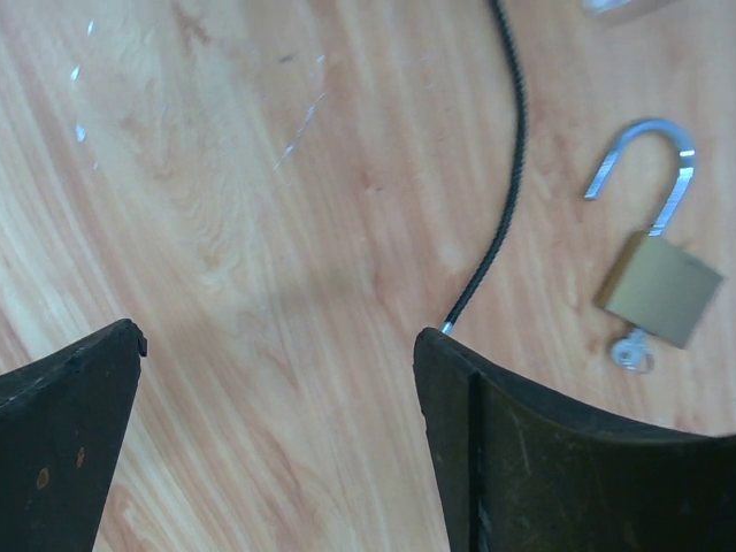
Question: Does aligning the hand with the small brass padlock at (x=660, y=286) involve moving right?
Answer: yes

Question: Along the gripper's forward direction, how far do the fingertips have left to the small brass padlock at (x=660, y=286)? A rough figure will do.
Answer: approx. 10 centimeters

